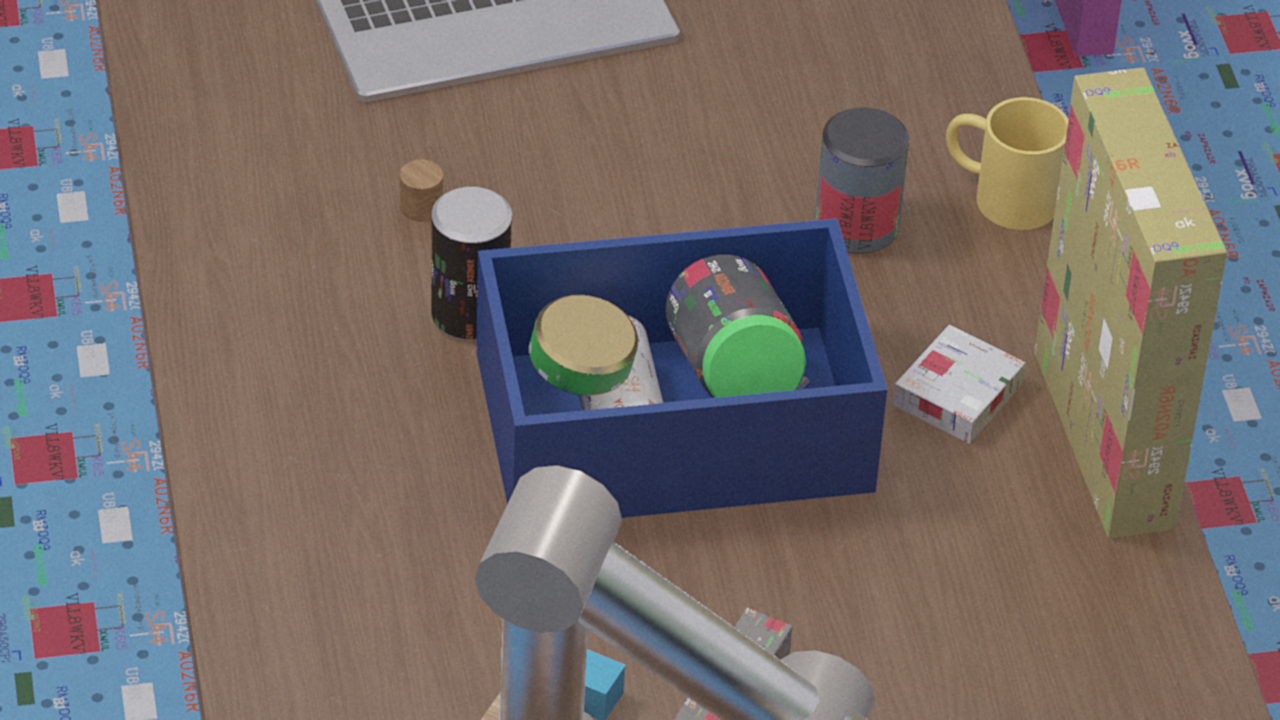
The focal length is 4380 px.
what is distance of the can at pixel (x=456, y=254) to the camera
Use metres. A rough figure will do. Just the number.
3.6
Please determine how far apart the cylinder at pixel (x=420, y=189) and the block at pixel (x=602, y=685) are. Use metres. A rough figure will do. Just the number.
0.6
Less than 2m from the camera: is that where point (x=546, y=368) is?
No
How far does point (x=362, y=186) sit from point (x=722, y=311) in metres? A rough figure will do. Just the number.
0.4
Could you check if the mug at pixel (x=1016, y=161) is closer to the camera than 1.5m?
No
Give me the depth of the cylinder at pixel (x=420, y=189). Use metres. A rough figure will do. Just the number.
3.7
